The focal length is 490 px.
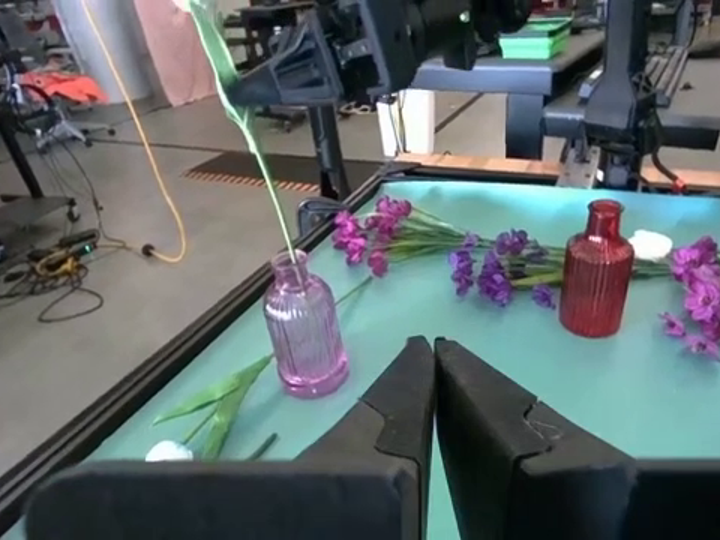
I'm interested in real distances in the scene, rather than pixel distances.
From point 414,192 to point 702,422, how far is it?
49.3cm

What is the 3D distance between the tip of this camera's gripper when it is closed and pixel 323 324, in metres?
0.31

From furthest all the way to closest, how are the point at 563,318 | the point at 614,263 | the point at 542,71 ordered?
the point at 542,71 → the point at 563,318 → the point at 614,263

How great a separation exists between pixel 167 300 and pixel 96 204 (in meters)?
1.46

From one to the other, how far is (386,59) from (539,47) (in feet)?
2.37

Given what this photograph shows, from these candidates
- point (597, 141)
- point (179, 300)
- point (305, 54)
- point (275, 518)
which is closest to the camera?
point (275, 518)

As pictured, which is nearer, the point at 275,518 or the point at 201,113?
the point at 275,518

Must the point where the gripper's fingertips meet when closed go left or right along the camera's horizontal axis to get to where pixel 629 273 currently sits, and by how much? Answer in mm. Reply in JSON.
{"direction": "right", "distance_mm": 227}

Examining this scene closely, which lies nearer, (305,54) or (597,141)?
(305,54)

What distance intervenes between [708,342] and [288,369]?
373 mm

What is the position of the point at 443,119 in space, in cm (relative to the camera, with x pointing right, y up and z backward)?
(63.9, 115.1, -369.0)

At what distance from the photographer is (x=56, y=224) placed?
3.11m

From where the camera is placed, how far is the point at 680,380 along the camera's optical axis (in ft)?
1.28

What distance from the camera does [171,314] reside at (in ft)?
7.03

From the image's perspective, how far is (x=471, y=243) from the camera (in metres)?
0.57

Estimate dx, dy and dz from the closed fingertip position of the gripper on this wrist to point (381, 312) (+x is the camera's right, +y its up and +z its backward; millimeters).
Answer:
(7, -27, -420)

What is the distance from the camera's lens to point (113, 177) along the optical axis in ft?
12.26

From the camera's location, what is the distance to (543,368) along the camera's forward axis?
427 millimetres

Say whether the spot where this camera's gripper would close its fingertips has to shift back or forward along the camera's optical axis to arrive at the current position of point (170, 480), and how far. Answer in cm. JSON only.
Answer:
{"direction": "back", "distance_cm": 7.3}

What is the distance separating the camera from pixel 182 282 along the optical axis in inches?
92.63

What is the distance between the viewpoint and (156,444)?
0.39m

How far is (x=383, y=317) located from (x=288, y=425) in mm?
158

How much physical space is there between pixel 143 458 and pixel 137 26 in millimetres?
5864

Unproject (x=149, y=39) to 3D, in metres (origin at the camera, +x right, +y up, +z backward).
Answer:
(-2.167, 2.374, -5.136)

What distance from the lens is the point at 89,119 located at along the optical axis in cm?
515.2

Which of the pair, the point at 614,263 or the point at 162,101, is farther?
the point at 162,101

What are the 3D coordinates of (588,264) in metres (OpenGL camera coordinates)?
(0.204, 0.005, -0.420)
